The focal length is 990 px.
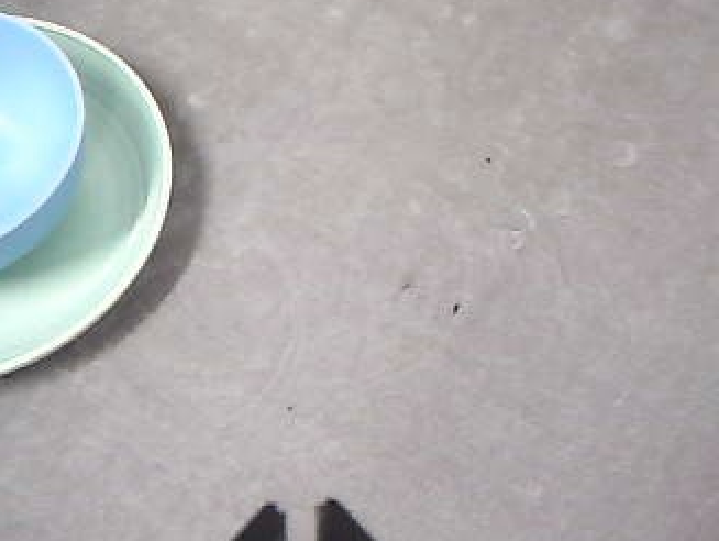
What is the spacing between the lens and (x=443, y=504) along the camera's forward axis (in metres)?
0.402

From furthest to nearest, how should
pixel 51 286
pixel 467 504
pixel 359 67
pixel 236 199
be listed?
1. pixel 359 67
2. pixel 236 199
3. pixel 51 286
4. pixel 467 504

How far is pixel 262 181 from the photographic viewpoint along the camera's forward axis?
47.4 centimetres

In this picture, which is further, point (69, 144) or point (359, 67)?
point (359, 67)

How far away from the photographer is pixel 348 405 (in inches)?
16.57

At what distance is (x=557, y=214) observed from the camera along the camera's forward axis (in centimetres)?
47.0

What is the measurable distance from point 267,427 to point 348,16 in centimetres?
23.1

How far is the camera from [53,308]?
1.417ft

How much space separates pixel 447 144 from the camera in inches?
19.20

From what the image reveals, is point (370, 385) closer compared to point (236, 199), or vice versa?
point (370, 385)

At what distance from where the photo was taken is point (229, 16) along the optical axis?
524 mm

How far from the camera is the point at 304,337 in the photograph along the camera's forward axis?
435 mm

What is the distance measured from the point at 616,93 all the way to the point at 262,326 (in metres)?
0.215

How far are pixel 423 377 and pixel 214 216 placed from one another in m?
0.125

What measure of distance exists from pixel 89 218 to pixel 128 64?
0.325 feet

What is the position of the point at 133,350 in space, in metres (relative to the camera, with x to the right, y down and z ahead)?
(-0.099, 0.035, 0.429)

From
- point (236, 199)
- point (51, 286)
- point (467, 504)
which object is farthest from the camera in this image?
point (236, 199)

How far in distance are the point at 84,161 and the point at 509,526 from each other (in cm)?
24.8

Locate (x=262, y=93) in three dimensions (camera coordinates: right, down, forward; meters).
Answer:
(-0.049, -0.089, 0.500)

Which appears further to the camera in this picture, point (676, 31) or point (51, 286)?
point (676, 31)

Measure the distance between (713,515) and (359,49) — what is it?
278mm

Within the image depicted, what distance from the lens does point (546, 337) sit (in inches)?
17.31

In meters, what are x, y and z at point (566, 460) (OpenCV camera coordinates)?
(0.085, 0.079, 0.413)
